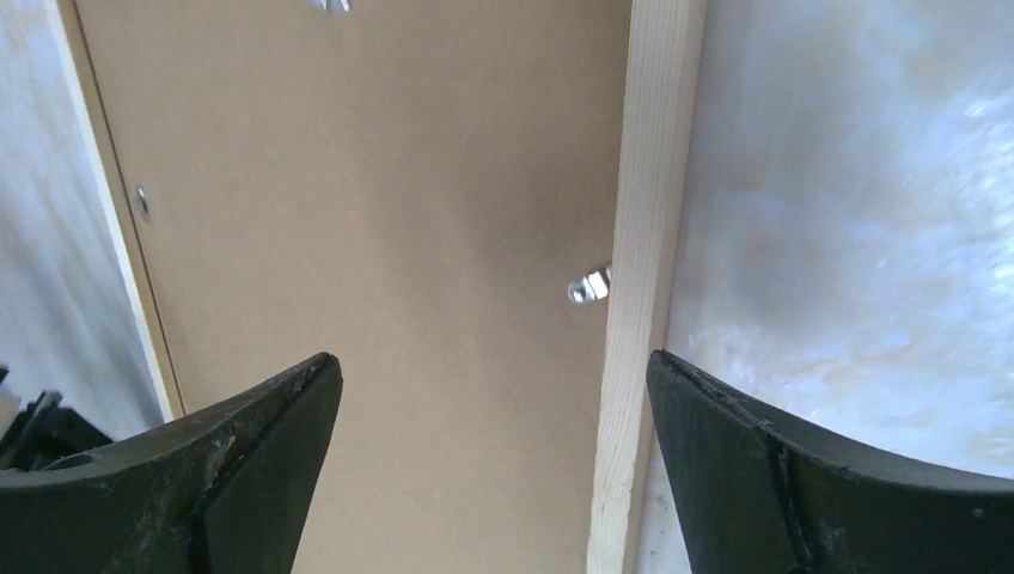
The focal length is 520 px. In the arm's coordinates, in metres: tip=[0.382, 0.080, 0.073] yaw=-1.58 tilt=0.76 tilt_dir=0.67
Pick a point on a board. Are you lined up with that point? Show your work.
Board: at (359, 178)
Going straight down, the gripper lands at: (569, 309)
Offset right in the image: about -0.101 m
Offset up in the image: about 0.043 m
Image right, in the arm's axes = (cos(yaw), sin(yaw)) = (cos(-1.58), sin(-1.58)) = (-0.009, -1.000)
Image up, in the arm's axes = (-sin(yaw), cos(yaw)) = (1.000, -0.009)
Move = offset right * image right + offset up * image up = -0.101 * (-0.009, -1.000) + 0.043 * (1.000, -0.009) = (0.044, 0.101) m
New position = tip + move = (0.382, 0.080) + (0.044, 0.101) = (0.426, 0.181) m
Distance to move = sqrt(0.044^2 + 0.101^2) = 0.110 m
Lined up (within 0.02 m)? 0.110 >= 0.02, so no
